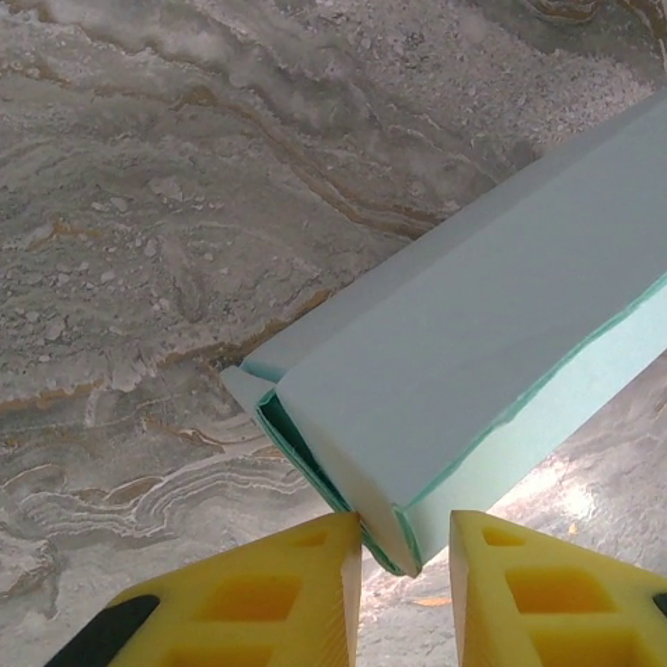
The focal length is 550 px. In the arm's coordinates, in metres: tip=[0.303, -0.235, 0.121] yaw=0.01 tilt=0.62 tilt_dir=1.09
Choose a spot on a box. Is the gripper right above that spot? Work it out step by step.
Box: at (544, 321)
Where the gripper would land: (307, 463)
Gap right in the image ≈ 0.016 m
Gap up in the image ≈ 0.037 m
Image right, in the arm's axes = (cos(yaw), sin(yaw)) = (cos(0.01), sin(0.01)) = (1.000, 0.010)
Image up, in the arm's axes = (-sin(yaw), cos(yaw)) = (-0.010, 1.000)
Move = gap right · image right + gap up · image up = 0.016 · (1.000, 0.010) + 0.037 · (-0.010, 1.000) = (0.016, 0.037) m
New position = tip + move = (0.303, -0.235) + (0.016, 0.037) = (0.319, -0.198) m
Distance to move = √(0.016² + 0.037²) = 0.040 m
Lined up (within 0.02 m)? 0.040 ≥ 0.02, so no
